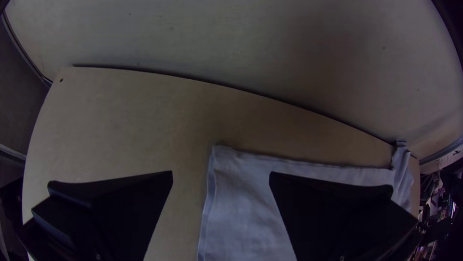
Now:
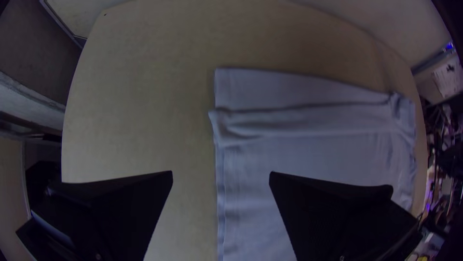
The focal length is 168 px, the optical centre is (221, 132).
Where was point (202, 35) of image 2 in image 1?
[184, 208]
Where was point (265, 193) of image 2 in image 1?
out of view
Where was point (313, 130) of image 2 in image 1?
out of view
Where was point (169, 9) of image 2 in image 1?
[138, 115]
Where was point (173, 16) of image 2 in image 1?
[141, 141]
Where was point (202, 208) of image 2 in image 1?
out of view
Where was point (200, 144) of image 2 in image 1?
out of view
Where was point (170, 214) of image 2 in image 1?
out of view
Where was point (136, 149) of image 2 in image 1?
out of view
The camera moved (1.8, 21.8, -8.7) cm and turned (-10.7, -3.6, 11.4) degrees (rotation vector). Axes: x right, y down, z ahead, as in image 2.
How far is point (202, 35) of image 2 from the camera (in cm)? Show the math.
In image 1: (184, 208)
Lens distortion: too large to triangulate
Estimated depth ≈ 25.1 cm
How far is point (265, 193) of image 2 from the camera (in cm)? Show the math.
In image 1: out of view, so can't triangulate
Estimated depth ≈ 21.7 cm
